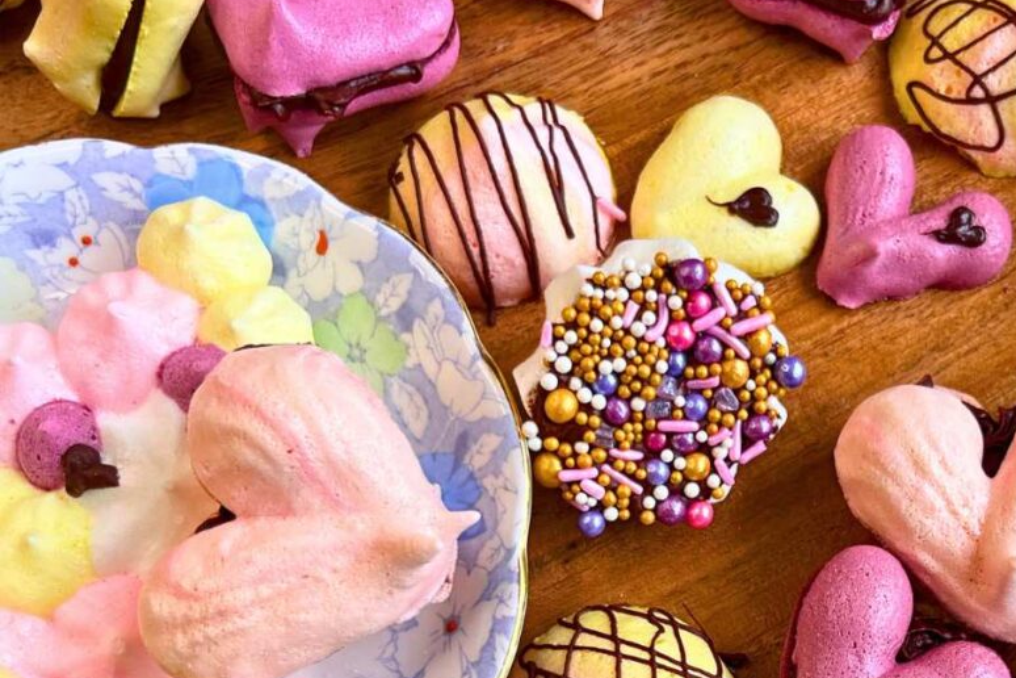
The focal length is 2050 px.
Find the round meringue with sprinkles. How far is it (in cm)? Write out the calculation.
Position in the image: (654, 384)
Edges: (580, 530), (718, 263)
Size in pixels = sqrt((718 - 580)^2 + (530 - 263)^2) = 301 px
True size ≈ 5.8 cm
Distance = focal length * true size / size in pixels = 2050 * 5.8 / 301 = 39.5 cm
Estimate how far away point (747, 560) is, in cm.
41.4
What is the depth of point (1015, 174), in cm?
42.5
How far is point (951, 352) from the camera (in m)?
0.420
